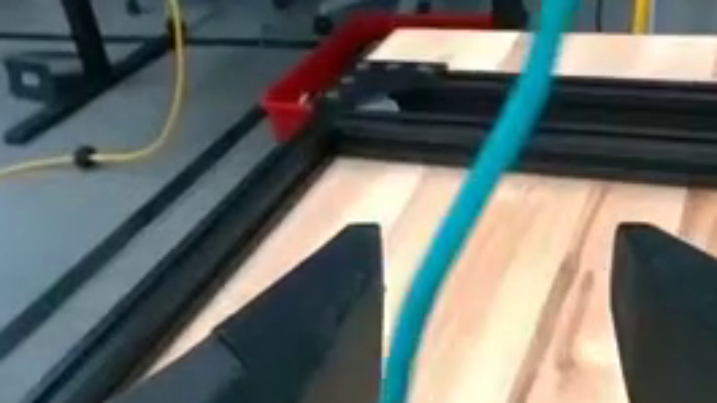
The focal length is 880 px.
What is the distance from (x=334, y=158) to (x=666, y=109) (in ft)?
0.585

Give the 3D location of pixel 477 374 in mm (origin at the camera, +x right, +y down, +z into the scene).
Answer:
(44, 63, 329)

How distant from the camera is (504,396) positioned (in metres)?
0.317

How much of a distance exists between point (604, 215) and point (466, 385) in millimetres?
120

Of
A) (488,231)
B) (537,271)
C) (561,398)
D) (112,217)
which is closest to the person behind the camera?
(561,398)

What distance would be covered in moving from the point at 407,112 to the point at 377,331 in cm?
39.2

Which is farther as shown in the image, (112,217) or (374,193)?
(112,217)

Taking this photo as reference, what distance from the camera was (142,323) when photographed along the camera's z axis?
0.364 meters

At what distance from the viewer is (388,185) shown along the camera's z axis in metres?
0.453

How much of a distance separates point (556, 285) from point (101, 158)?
86.31 inches

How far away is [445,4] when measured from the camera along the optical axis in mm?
2719

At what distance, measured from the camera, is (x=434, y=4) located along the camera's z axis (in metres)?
2.751

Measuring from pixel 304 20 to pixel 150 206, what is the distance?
1.209 m

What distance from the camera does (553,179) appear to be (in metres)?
0.433

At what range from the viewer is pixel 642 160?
0.411m

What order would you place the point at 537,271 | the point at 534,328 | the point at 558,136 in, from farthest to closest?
the point at 558,136 > the point at 537,271 > the point at 534,328

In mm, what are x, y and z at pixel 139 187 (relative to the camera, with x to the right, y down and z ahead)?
(-549, -38, 2237)

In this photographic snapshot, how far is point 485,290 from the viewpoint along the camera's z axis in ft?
1.206

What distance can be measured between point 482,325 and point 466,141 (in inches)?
5.07

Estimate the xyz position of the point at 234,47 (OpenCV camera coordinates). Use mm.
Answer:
(-427, -533, 3005)

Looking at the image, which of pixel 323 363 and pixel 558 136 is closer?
pixel 323 363

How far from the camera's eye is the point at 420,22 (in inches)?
97.85

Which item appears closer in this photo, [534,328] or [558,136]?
[534,328]
